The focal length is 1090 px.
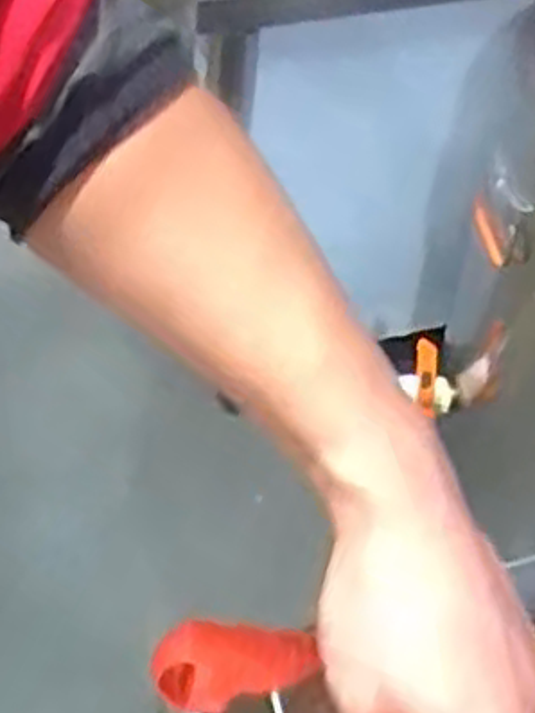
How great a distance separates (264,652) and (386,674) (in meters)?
0.220

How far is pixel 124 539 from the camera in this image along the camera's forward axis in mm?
1562

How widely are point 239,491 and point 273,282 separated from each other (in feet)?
3.817

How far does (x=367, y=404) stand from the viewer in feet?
1.307

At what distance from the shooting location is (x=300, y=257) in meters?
0.413

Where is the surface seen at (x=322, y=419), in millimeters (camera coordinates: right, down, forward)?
(19, 21, 394)

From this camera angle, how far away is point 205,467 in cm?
157.0

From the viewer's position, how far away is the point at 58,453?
1642 millimetres

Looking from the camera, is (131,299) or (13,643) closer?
(131,299)

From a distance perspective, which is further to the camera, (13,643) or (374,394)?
(13,643)

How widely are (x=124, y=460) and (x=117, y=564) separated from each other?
147 mm

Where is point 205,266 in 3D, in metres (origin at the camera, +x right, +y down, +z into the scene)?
(-0.022, -0.032, 0.389)

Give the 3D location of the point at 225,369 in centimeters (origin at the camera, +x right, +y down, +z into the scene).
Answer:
(-1.5, 0.4, 40.4)

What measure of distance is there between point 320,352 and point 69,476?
1.275 meters

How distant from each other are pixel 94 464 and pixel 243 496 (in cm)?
23.5

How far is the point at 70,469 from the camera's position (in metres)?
1.628

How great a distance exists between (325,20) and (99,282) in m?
0.870

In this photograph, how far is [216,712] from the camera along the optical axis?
0.602 metres

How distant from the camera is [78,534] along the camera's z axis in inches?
62.25

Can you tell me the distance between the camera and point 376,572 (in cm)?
39.3

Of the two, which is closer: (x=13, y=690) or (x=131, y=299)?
(x=131, y=299)
